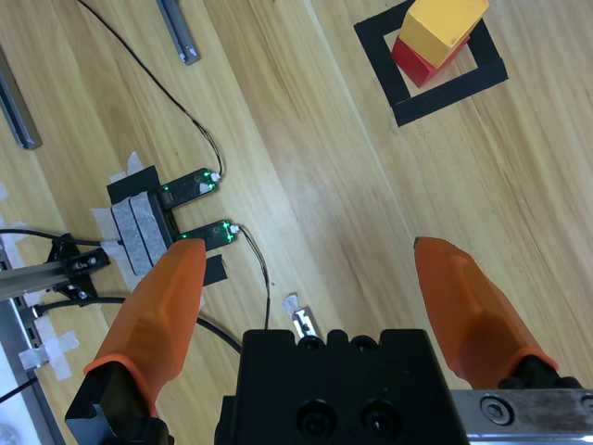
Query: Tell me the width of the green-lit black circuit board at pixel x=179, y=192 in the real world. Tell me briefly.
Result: Maybe 0.9 in.
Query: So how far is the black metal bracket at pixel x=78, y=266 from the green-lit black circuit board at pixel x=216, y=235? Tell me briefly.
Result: Roughly 5.6 in in a straight line.
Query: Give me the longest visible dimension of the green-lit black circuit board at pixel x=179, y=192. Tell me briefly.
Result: Best guess, 2.2 in.
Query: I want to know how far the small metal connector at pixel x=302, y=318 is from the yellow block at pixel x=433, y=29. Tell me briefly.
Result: approx 10.2 in
